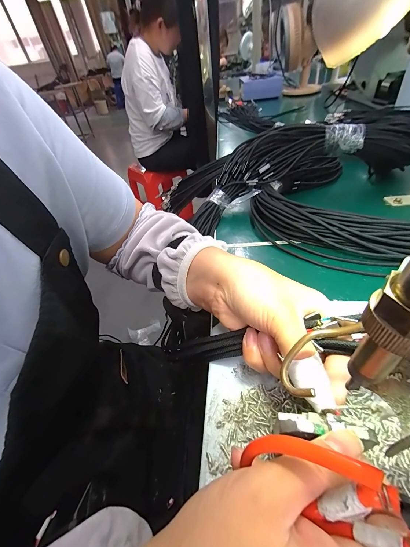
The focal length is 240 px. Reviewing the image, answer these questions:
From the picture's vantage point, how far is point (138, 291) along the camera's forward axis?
1187 millimetres

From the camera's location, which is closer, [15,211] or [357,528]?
[357,528]

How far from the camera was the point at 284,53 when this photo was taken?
105.1 centimetres

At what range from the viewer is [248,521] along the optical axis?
0.091 m

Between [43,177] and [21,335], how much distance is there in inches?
4.77

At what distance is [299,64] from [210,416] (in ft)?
5.143

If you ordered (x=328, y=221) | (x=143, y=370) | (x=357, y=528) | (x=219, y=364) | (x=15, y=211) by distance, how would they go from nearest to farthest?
(x=357, y=528), (x=15, y=211), (x=219, y=364), (x=328, y=221), (x=143, y=370)

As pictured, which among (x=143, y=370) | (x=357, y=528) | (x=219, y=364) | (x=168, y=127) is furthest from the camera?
(x=168, y=127)

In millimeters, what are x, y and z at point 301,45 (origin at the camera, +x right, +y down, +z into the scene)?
(441, -1034, 1079)

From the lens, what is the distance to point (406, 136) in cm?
35.7

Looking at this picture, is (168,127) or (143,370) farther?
(168,127)

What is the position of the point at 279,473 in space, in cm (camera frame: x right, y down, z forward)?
(3.2, 8.6, 10.1)

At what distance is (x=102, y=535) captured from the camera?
13.8 cm

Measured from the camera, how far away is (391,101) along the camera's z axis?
77.1cm

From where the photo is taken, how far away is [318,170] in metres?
0.438

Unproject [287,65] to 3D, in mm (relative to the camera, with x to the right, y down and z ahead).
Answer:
(378, -955, 1089)

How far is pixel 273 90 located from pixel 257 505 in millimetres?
1502

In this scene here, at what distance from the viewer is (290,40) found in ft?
3.295

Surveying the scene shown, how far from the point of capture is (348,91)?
0.939 m

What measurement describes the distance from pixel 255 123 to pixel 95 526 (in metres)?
0.966

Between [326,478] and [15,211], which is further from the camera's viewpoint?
[15,211]

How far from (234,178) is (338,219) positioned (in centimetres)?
17.5

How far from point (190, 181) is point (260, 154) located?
8.54 inches
